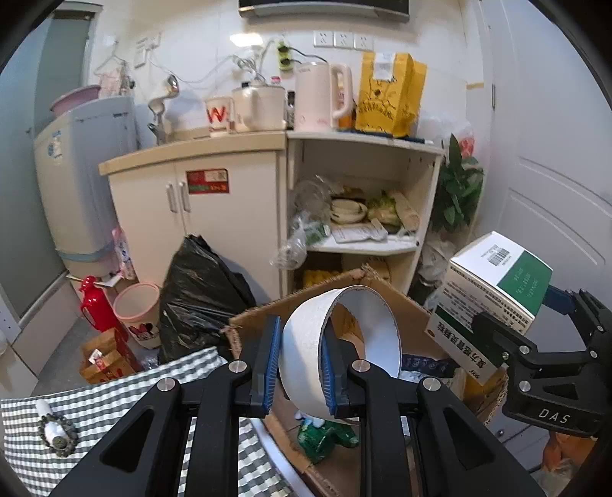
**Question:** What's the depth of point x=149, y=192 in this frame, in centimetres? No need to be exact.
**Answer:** Approximately 68 centimetres.

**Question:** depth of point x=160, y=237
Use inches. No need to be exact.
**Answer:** Approximately 30 inches.

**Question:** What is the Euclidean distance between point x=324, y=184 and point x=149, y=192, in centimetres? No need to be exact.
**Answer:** Approximately 62 centimetres.

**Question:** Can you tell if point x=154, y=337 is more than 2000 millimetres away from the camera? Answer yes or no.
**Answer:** No.

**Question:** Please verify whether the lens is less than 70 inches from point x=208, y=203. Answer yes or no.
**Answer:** Yes.

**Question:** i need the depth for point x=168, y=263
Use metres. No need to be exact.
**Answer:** Approximately 0.84 metres.

